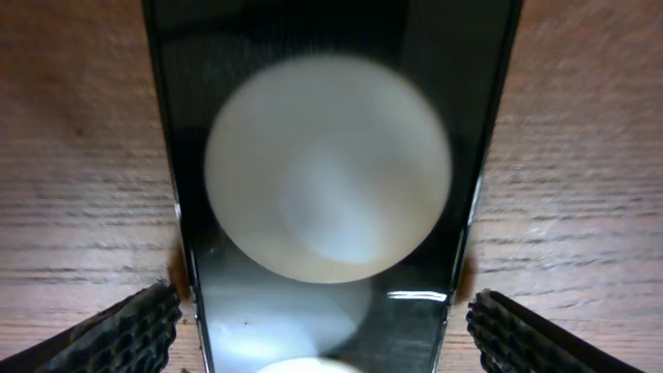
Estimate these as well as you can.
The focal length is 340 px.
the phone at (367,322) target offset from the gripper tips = Right: 1.1 centimeters / down: 0.7 centimeters / forward: 0.1 centimeters
